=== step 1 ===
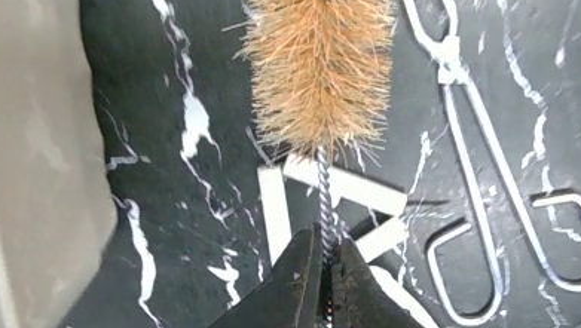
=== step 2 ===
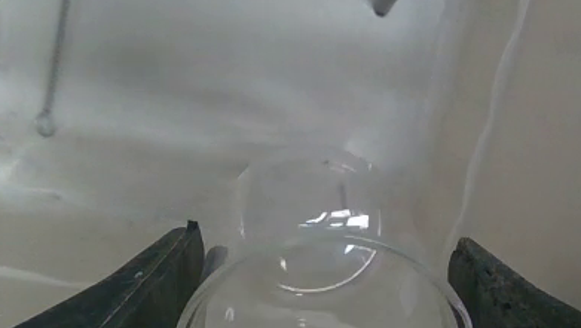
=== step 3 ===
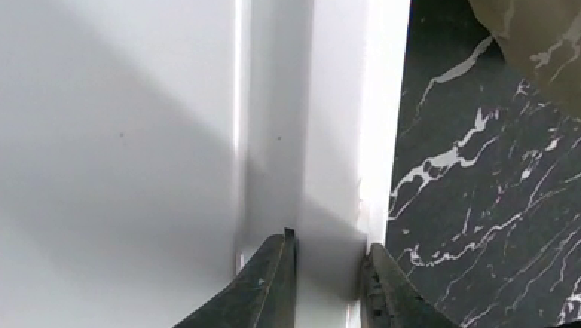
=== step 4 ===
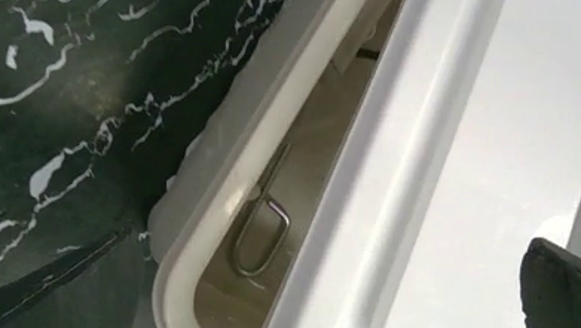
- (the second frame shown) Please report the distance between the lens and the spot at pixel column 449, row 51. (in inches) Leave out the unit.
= 9
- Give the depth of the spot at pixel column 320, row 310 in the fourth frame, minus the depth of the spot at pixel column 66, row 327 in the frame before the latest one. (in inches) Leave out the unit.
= 2
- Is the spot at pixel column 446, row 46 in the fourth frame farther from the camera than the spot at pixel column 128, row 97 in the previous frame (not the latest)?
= Yes
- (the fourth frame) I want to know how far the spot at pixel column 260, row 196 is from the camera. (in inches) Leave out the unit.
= 16
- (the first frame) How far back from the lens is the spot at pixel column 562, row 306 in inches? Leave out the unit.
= 11
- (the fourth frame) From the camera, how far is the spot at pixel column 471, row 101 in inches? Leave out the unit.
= 9
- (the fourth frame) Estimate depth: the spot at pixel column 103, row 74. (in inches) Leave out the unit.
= 14
